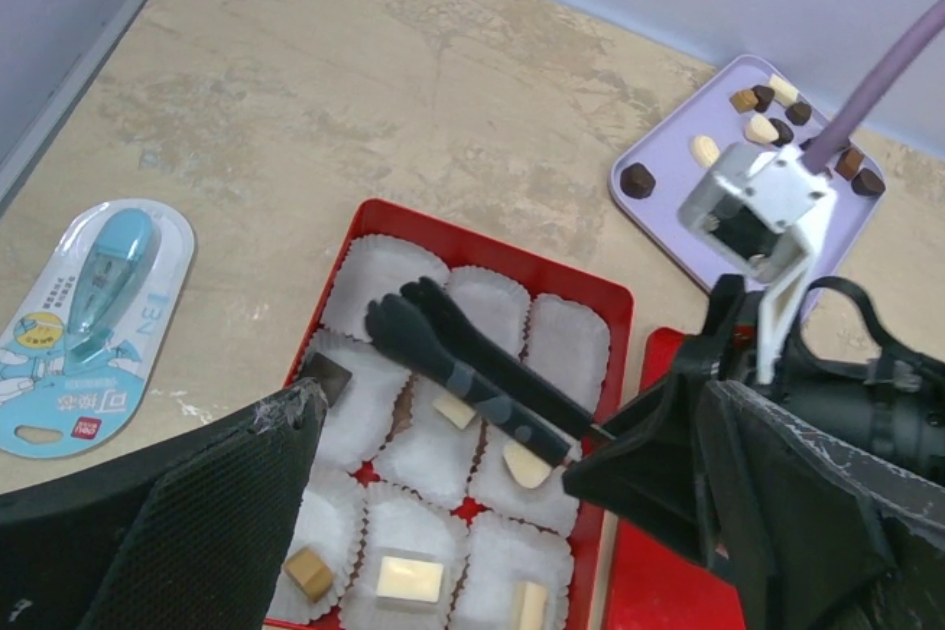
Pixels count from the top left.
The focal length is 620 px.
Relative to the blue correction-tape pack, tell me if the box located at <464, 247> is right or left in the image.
right

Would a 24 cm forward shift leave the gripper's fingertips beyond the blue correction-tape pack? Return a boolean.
true

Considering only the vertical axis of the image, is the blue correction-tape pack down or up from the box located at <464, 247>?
down

